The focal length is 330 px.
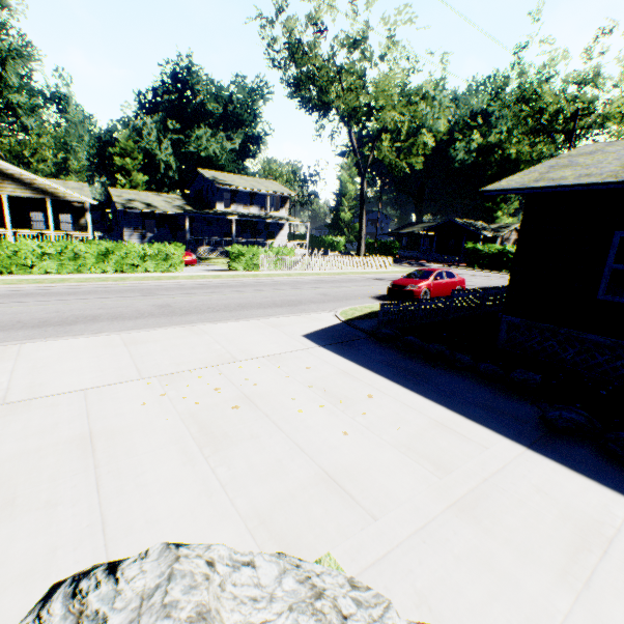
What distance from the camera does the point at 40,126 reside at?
243ft

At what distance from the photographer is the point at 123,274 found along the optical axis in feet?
64.5

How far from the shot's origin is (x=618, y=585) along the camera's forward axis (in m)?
3.19

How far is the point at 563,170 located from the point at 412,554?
1003cm

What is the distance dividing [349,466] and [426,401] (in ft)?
8.86

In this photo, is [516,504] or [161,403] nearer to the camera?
[516,504]

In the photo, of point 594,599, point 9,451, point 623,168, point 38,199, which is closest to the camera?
point 594,599

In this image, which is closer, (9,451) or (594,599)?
(594,599)

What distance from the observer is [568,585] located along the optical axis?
316 cm

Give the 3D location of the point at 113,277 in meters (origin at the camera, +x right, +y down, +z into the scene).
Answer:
(-11.07, -1.92, 18.28)

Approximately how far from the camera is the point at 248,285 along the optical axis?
19.0 m

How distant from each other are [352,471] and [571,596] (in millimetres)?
2361

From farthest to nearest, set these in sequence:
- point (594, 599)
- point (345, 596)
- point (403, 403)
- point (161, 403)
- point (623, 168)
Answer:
point (623, 168), point (403, 403), point (161, 403), point (594, 599), point (345, 596)

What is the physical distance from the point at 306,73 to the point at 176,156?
111ft

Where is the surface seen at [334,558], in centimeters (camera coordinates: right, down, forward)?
(22, 243, 325)

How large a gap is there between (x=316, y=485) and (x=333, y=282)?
18.8 meters

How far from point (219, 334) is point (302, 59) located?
28096mm

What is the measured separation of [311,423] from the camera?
18.2ft

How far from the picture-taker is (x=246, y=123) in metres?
55.8

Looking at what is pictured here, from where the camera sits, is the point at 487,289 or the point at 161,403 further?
the point at 487,289

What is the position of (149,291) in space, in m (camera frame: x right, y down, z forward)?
(-7.65, -0.94, 15.49)

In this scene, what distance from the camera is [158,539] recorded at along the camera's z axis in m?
3.29

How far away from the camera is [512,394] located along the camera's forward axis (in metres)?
7.18
